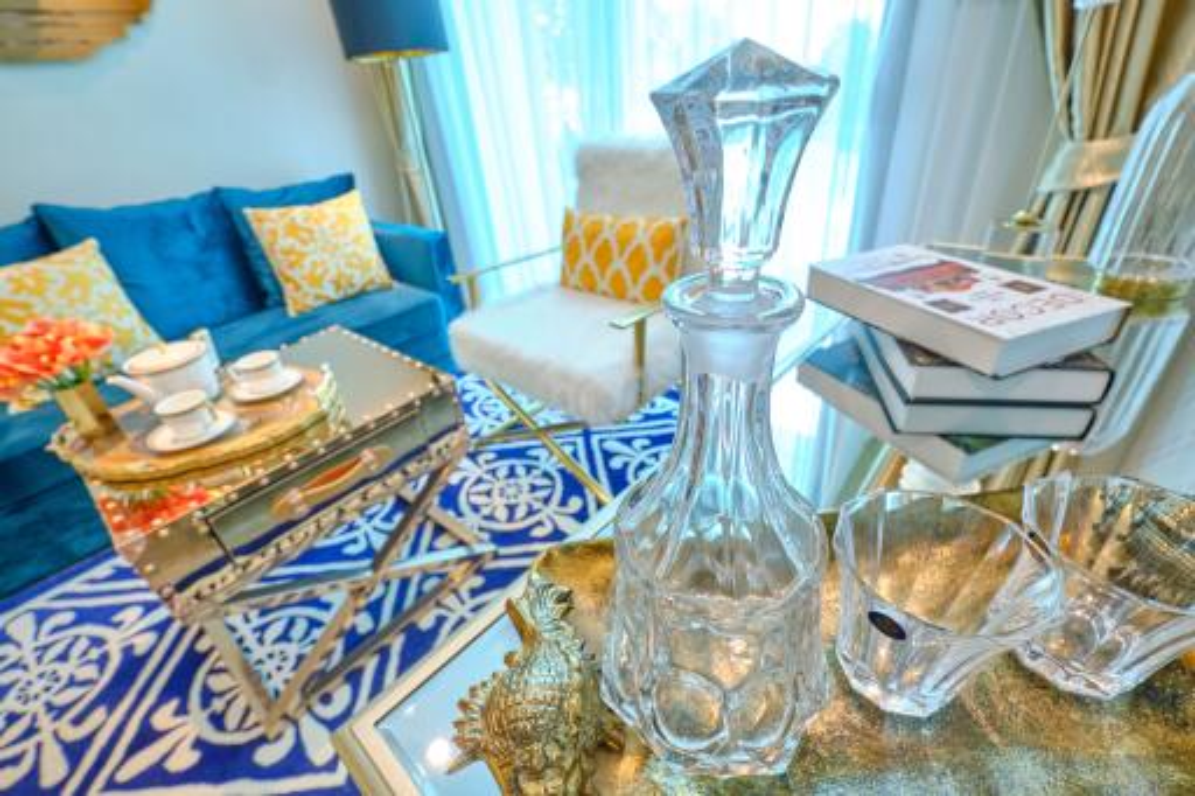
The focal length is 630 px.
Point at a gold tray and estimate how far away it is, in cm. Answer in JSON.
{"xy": [199, 461], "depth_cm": 82.7}
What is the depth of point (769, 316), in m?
0.34
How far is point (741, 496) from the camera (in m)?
0.41
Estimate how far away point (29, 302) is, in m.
1.21
